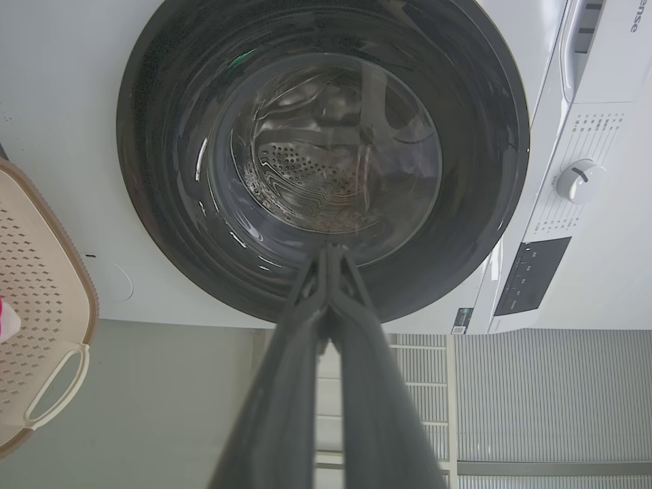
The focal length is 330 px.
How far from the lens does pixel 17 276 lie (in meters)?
0.455

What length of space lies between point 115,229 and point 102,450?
0.523 metres

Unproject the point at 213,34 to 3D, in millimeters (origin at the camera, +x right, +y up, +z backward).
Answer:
(-116, 216, -334)

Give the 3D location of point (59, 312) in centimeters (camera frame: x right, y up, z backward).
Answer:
(-38.4, -9.8, -48.3)

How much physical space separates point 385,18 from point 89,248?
21.60 inches

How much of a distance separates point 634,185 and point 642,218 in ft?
0.227

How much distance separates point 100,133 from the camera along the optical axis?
0.431 meters

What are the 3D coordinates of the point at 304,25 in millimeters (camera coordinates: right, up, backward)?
(-22, 225, -333)

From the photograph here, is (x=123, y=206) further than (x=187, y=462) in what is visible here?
No

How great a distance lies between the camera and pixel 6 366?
1.421 ft

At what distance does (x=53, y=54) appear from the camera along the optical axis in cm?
38.0

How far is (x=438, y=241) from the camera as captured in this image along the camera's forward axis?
1.500 ft

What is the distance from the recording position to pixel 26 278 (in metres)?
0.459

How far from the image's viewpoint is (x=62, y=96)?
40.8 centimetres

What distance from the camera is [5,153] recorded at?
0.462 meters

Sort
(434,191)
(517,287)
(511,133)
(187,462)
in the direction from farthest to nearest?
(187,462) → (517,287) → (434,191) → (511,133)

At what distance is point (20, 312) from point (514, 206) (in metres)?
0.683

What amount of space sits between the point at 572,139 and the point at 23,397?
0.755m

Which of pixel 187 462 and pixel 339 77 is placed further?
pixel 187 462

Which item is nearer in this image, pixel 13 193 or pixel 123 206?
pixel 13 193

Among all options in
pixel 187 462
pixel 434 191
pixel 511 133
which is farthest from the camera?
pixel 187 462

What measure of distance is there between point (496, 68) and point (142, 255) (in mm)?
553

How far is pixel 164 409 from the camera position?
943 millimetres
